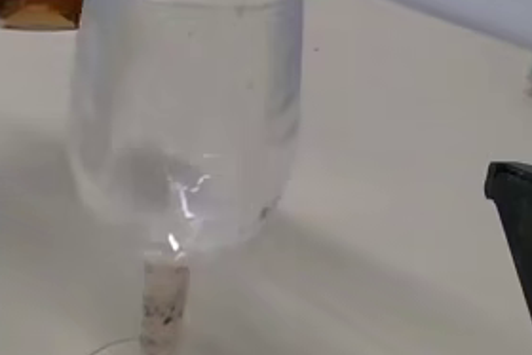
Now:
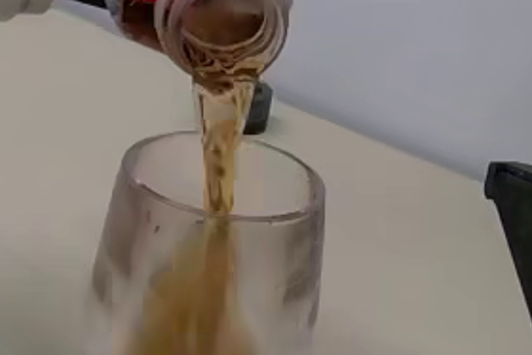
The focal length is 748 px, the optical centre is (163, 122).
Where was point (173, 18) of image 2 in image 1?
moved
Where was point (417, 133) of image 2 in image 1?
out of view
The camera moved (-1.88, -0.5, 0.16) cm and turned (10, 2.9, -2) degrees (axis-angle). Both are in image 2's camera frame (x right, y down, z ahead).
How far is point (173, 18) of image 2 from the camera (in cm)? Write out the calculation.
In image 1: it moved, so can't triangulate
Estimated depth ~ 20.2 cm
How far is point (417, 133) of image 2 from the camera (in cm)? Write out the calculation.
In image 1: out of view, so can't triangulate
Estimated depth ~ 66.0 cm
